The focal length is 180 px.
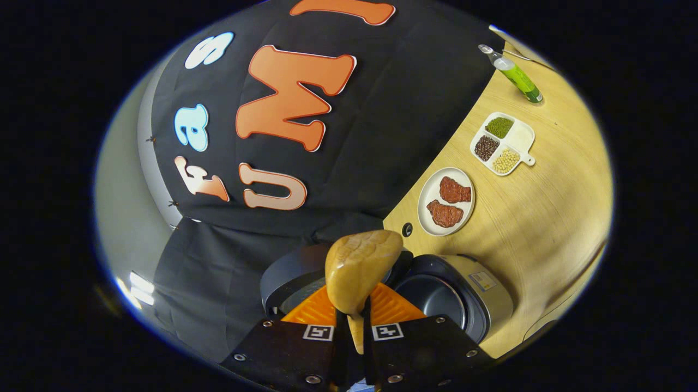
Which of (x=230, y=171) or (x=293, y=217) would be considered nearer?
(x=230, y=171)

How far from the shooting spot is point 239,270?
33.14 inches

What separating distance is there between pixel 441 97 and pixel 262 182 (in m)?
0.73

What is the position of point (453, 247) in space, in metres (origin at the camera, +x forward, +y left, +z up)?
(0.391, -0.275, -0.143)

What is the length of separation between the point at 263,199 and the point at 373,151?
0.51m

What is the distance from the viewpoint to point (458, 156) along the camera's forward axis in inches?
17.52

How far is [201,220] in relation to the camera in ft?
2.49

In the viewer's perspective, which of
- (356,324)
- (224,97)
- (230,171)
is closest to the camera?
(356,324)

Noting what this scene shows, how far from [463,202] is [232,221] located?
3.435 ft

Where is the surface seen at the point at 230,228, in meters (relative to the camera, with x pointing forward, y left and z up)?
(0.843, 0.702, -0.190)

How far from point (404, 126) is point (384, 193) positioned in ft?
1.09

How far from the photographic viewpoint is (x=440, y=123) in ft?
1.55

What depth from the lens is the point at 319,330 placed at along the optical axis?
0.06 m

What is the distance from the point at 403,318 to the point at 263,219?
2.884 ft

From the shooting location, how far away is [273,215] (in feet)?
2.63

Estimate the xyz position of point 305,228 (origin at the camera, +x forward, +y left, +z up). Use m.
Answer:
(0.887, 0.235, -0.169)

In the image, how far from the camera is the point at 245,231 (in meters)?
0.91

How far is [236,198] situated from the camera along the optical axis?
67.9 centimetres

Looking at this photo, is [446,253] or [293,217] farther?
[293,217]

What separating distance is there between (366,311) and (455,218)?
0.41 m

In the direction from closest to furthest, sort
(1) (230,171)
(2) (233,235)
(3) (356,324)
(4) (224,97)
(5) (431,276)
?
(3) (356,324), (5) (431,276), (4) (224,97), (1) (230,171), (2) (233,235)

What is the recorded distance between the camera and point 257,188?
2.133 ft
